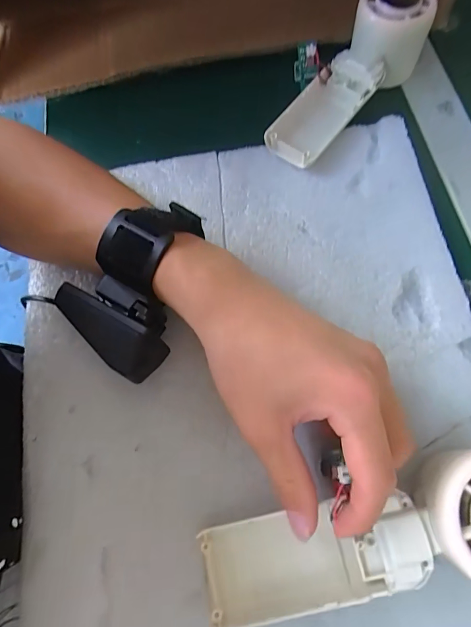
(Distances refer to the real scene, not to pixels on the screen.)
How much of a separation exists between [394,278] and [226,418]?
0.139m

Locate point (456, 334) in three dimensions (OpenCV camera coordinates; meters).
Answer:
(0.136, 0.013, 0.239)

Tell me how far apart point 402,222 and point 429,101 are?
0.129 m

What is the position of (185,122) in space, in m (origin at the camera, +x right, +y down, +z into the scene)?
(-0.051, -0.198, 0.401)

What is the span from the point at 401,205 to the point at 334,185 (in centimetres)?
4.8

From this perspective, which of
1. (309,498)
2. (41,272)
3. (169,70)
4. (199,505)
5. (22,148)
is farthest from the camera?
(169,70)

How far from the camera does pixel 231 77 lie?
0.349 meters

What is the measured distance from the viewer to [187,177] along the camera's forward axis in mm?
293

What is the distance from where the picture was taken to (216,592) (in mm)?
197

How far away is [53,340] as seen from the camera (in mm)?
255

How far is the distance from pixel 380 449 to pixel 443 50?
370 mm

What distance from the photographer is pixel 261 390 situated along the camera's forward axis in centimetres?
17.5

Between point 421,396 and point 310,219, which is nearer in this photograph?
point 421,396

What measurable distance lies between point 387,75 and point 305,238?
0.156 metres

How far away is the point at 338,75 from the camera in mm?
295

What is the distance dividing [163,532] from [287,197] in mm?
220

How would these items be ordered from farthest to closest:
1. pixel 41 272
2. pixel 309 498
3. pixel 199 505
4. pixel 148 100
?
pixel 148 100 > pixel 41 272 > pixel 199 505 > pixel 309 498

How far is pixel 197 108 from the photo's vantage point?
0.385 meters

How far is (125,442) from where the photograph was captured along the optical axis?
23.2 cm

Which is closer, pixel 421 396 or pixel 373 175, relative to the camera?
pixel 421 396

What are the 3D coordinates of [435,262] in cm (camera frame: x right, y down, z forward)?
(13.3, -3.4, 25.7)

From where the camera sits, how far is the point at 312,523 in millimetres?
186

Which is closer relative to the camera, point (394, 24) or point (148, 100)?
point (394, 24)
